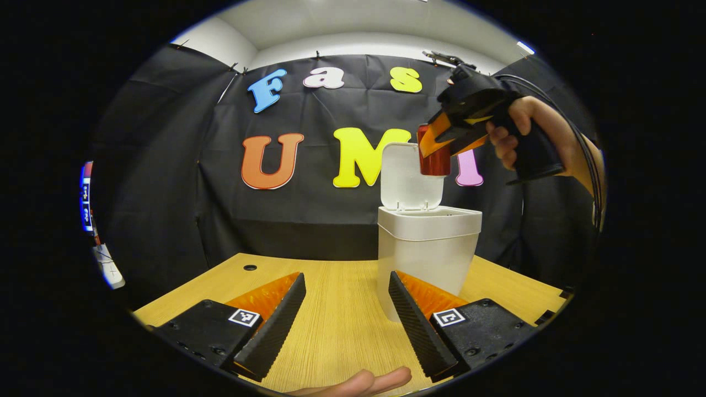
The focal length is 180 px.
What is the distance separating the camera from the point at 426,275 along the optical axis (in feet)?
0.852

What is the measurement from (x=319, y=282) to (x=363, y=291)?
14.0 centimetres

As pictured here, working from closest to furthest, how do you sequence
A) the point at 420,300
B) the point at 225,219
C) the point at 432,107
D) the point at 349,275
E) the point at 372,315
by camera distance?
1. the point at 420,300
2. the point at 372,315
3. the point at 349,275
4. the point at 225,219
5. the point at 432,107

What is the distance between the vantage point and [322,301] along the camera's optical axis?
0.382 metres

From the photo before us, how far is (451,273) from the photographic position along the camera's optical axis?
263mm

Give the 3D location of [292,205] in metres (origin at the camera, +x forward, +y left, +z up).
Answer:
(0.682, 0.236, -0.008)

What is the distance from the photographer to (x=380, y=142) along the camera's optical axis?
723 mm

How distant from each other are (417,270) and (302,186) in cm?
56.6

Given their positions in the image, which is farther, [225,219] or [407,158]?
[225,219]

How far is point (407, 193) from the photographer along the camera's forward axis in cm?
43.7

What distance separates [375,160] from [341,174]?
163 mm

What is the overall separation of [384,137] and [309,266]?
0.686 meters

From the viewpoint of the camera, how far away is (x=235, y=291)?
1.153 ft

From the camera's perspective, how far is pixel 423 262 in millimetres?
257

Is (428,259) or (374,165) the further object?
(374,165)

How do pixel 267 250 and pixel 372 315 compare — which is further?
pixel 267 250

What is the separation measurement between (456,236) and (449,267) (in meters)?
0.067

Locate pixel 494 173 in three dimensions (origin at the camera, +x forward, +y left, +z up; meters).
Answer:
(0.665, -0.724, 0.174)

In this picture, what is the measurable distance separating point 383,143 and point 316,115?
33.7cm

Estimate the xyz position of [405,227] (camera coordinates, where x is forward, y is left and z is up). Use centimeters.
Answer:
(26.1, -8.3, -4.2)

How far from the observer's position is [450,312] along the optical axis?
6.6 cm

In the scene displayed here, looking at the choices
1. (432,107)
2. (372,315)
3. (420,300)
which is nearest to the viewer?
(420,300)

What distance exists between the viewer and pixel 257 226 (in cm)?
66.0
